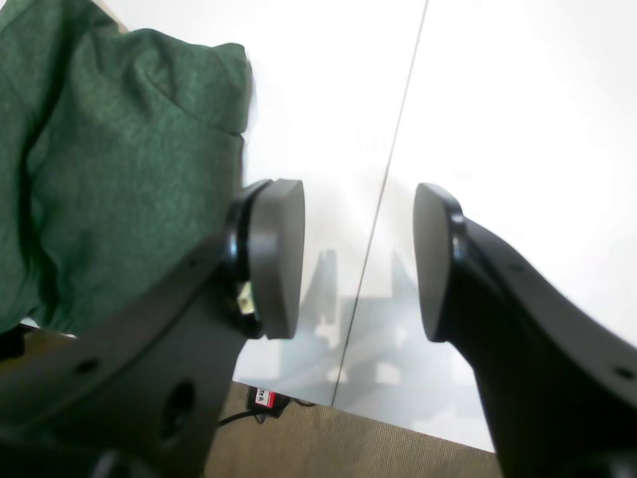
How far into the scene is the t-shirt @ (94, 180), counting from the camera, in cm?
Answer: 21.0 cm
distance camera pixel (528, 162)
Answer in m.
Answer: 0.218 m
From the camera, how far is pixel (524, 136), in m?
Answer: 0.217 m
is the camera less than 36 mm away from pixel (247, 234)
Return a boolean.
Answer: False
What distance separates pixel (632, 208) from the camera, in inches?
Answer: 8.3 in
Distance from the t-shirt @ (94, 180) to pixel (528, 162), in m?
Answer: 0.253 m
